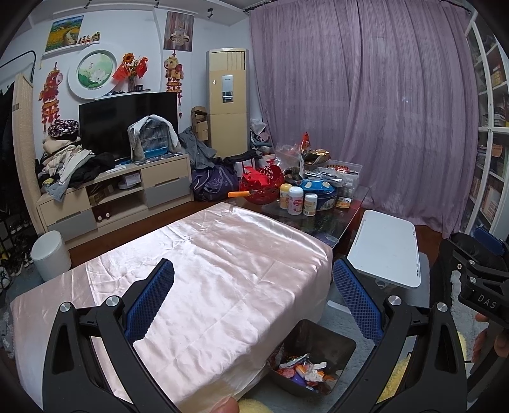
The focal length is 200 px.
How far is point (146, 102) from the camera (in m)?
1.586
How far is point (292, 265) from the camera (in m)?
0.507
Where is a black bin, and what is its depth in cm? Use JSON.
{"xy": [327, 346], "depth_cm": 46.1}
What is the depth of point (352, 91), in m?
1.476
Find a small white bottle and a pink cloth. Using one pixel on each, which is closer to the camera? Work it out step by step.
Small white bottle: pixel (311, 198), depth ≈ 74.1 cm
Pink cloth: pixel (250, 275), depth ≈ 47.4 cm
Depths: 47.4 < 74.1
Answer: pink cloth
